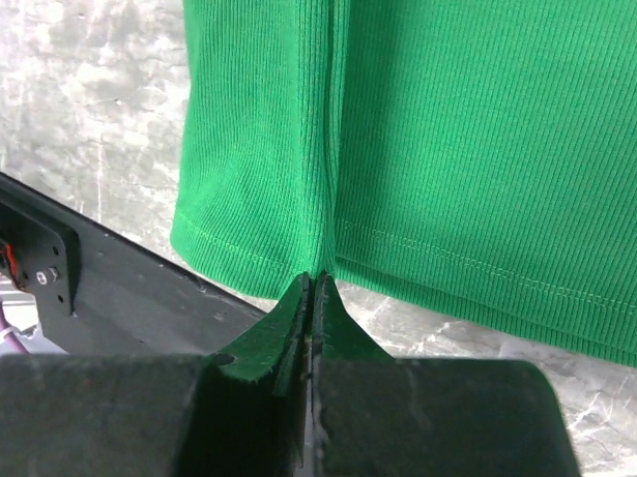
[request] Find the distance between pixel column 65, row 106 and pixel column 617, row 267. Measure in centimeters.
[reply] About 27.9 cm.
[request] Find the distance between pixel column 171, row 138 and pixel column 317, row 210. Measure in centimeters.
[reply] About 10.5 cm.
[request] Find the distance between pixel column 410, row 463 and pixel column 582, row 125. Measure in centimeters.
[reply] About 12.7 cm.
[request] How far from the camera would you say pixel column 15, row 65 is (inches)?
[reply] About 9.7 in.
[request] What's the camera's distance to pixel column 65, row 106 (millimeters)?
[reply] About 237 mm.
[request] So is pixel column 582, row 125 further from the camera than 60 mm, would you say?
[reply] Yep.
